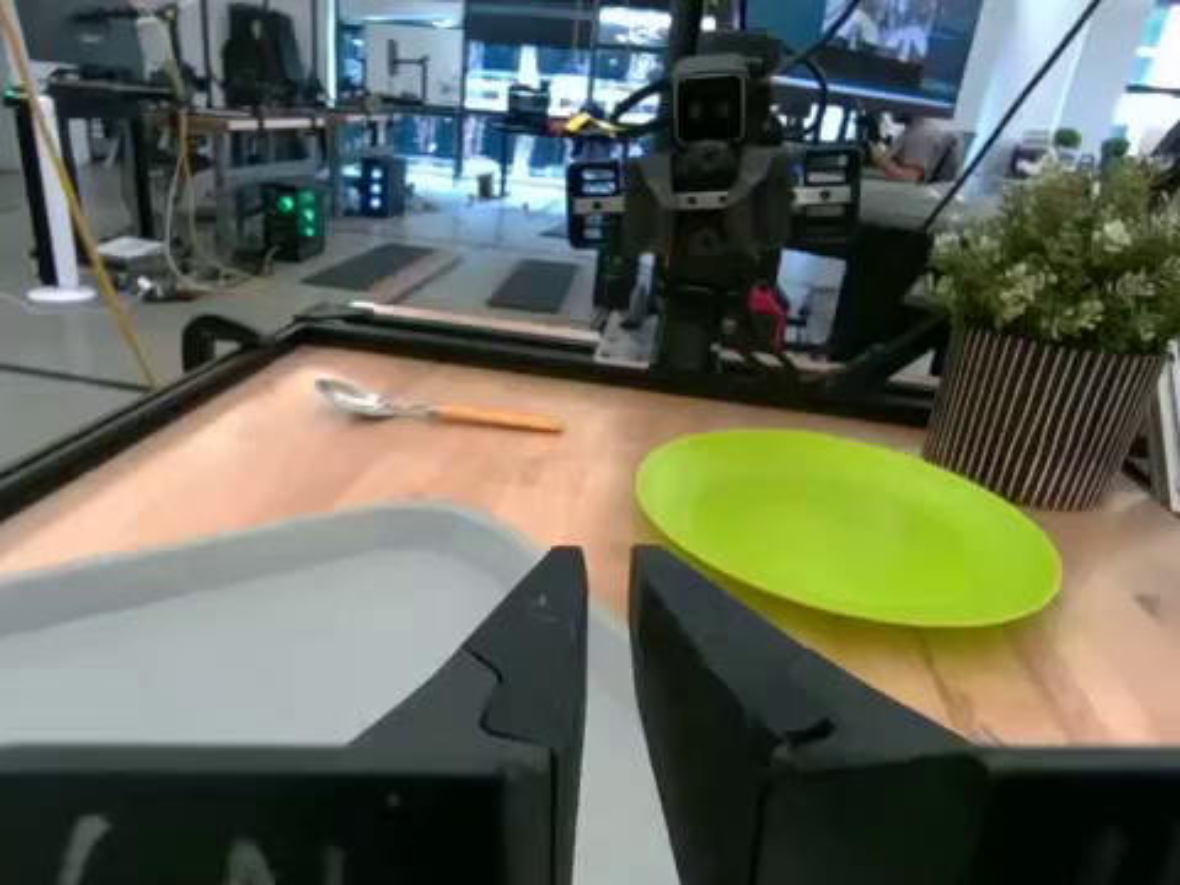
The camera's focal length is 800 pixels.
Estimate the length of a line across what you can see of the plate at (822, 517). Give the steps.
Actual span ~ 24.1 cm
Edge pixels: (638, 475), (1057, 580)
Apparent span = sqrt((1057 - 638)**2 + (580 - 475)**2) = 432 px
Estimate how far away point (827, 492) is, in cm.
54.9
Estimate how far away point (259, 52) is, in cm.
458.9
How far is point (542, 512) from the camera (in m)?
0.50
